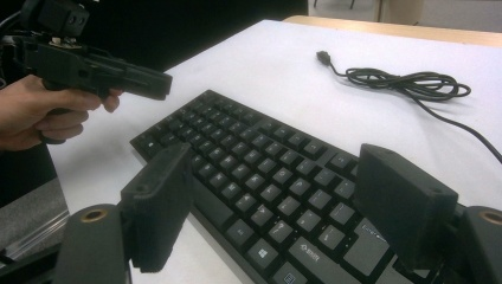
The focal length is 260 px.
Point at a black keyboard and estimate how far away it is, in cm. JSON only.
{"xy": [276, 211], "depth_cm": 19.7}
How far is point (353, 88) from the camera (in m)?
0.33
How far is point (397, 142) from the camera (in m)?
0.24
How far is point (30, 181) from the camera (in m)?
1.11
